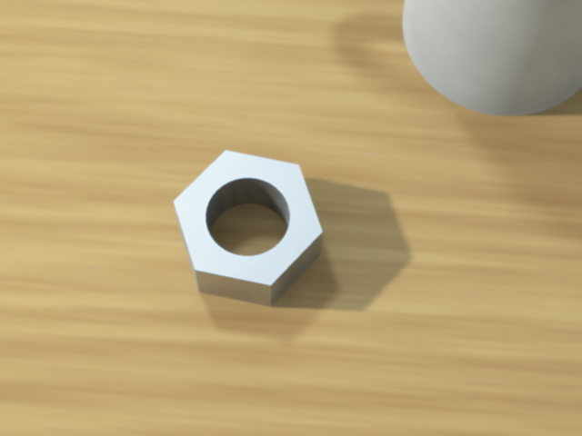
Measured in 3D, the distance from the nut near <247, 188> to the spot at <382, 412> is 7.8 centimetres.
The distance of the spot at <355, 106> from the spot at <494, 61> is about 5.2 centimetres.
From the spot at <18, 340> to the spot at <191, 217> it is 6.4 centimetres.
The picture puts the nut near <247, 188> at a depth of 39.8 centimetres.
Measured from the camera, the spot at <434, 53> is 40.8 centimetres away.
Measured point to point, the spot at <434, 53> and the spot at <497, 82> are 2.2 centimetres apart.
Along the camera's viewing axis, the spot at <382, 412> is 38.6 centimetres out.
